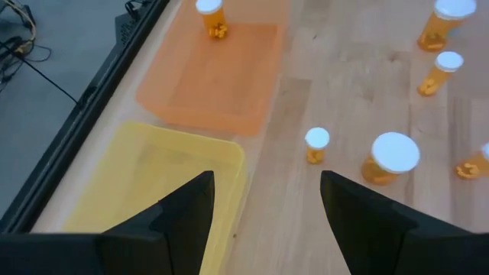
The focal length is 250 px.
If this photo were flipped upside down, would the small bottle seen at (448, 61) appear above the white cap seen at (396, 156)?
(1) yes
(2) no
(2) no

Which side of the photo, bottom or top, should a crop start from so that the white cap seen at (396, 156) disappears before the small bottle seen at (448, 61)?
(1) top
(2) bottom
(2) bottom

